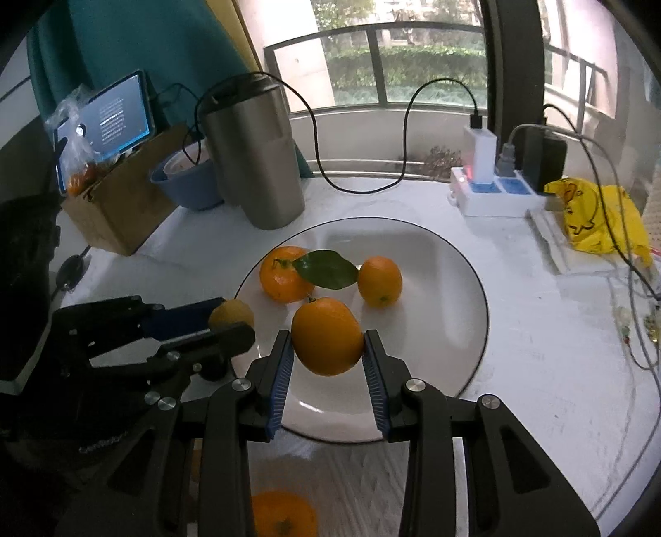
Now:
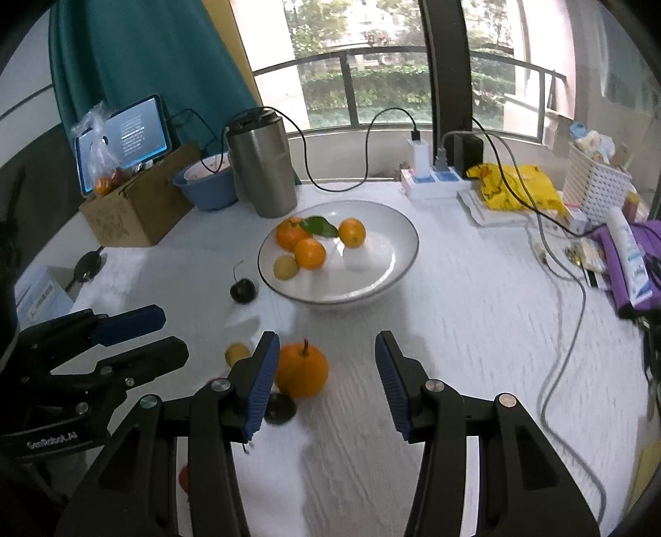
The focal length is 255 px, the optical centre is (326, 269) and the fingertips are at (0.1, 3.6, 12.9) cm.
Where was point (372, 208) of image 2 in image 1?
[413, 236]
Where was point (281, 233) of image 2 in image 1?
[267, 273]
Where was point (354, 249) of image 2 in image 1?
[382, 310]
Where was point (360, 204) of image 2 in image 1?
[394, 225]
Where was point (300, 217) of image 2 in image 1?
[300, 245]
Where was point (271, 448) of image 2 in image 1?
out of view
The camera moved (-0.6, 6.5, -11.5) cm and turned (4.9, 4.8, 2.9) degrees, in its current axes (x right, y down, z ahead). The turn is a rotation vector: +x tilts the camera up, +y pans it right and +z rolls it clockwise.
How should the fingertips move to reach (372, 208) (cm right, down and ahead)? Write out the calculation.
Match in image 1: (413, 236)
Lens distortion: small
With the camera's turn undone = (413, 236) rotated by (-4.9, -4.8, -2.9) degrees = (388, 255)
Parallax in y = 255 − 208 = 47 px
Pixels from centre = 255 − 269 = -14 px
Depth = (focal length × move down − pixels from centre × move ahead) / parallax = (255 × 6.5 − (-14) × (-11.5)) / 47 = (1657.5 − 161) / 47 = 1496.5 / 47 = 31.8 cm
Right of the camera ≈ 5.9 cm
Down from the camera ≈ -7.9 cm
From the fingertips = (right, down, depth) − fingertips = (5.9, -7.9, 31.8) − (0.1, 3.6, 12.9) = (5.8, -11.5, 18.9) cm
Between the fingers? no
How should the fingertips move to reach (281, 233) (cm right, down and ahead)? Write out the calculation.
Match in image 1: (267, 273)
Lens distortion: small
With the camera's turn undone = (267, 273) rotated by (-4.9, -4.8, -2.9) degrees = (244, 299)
Parallax in y = 299 − 233 = 66 px
Pixels from centre = 299 − 269 = 30 px
Depth = (focal length × move down − pixels from centre × move ahead) / parallax = (255 × 6.5 − 30 × (-11.5)) / 66 = (1657.5 − (-345)) / 66 = 2002.5 / 66 = 30.3 cm
Right of the camera = (x − centre x) × depth / focal length = (281 − 326) × 30.3 / 255 = -5.3 cm
Down from the camera = (y − centre y) × depth / focal length = (233 − 269) × 30.3 / 255 = -4.3 cm
From the fingertips = (right, down, depth) − fingertips = (-5.3, -4.3, 30.3) − (0.1, 3.6, 12.9) = (-5.4, -7.9, 17.4) cm
Between the fingers? no
